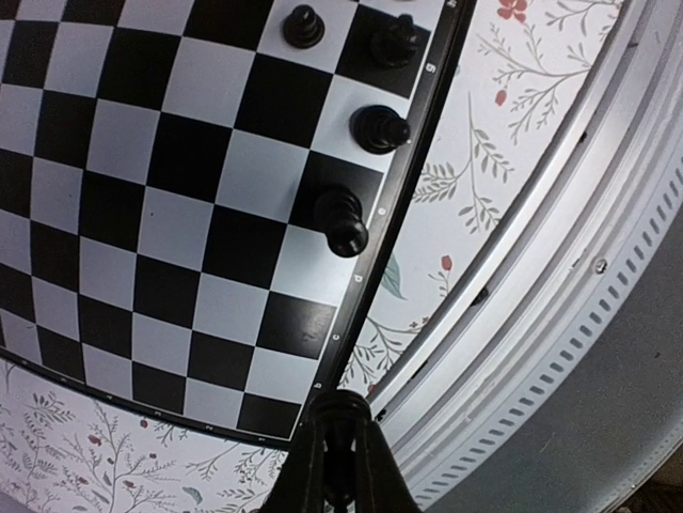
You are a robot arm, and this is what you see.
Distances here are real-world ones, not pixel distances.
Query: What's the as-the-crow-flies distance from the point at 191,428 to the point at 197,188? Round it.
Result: About 14 cm
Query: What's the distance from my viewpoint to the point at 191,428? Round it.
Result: About 19 cm
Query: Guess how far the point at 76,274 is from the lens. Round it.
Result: About 15 cm
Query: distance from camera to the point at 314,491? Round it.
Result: About 6 cm
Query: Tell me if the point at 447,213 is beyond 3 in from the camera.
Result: Yes
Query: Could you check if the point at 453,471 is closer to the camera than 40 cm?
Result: Yes
